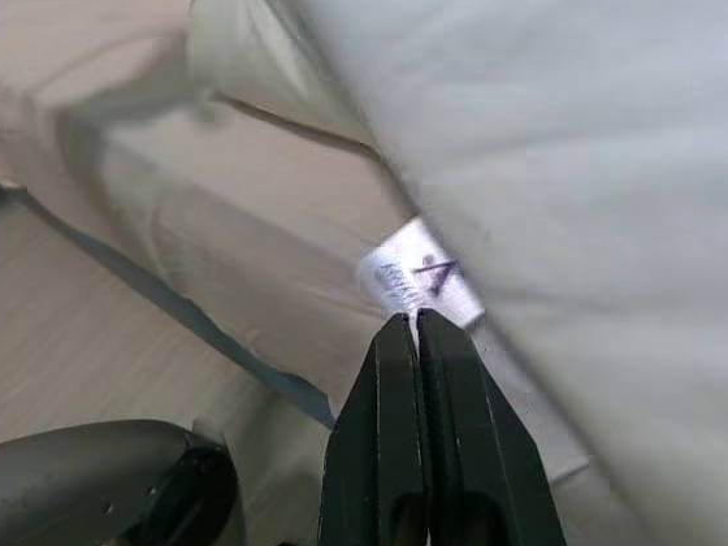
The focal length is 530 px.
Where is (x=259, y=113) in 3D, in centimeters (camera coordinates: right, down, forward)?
(-6.4, -9.6, 31.5)

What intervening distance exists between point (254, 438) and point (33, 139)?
497 mm

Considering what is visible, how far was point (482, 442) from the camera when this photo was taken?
0.235 ft

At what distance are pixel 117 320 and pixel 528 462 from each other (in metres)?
0.93

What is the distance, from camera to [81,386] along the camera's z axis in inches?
33.00

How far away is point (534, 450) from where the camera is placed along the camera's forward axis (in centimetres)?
7.4

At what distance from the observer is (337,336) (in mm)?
270

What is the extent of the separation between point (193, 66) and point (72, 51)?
177 mm

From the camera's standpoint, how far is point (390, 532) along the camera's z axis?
6.4 centimetres

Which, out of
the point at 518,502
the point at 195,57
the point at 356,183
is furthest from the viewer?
the point at 195,57

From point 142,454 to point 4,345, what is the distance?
76.4 centimetres

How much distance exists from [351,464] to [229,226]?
0.24 m

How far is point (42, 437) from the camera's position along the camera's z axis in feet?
1.01

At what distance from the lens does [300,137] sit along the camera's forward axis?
0.29 m

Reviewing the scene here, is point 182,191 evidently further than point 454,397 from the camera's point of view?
Yes

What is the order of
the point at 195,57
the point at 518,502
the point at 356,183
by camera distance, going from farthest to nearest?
1. the point at 195,57
2. the point at 356,183
3. the point at 518,502

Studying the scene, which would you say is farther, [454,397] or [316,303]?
[316,303]

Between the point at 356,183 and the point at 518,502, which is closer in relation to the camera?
the point at 518,502

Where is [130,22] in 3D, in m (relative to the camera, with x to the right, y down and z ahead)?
(-0.209, -0.223, 0.460)

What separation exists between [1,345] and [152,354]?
1.000 feet

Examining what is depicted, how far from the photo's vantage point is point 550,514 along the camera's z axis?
0.07m

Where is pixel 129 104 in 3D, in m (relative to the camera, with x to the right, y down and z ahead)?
(-0.165, -0.118, 0.364)

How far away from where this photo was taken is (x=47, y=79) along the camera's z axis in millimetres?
421
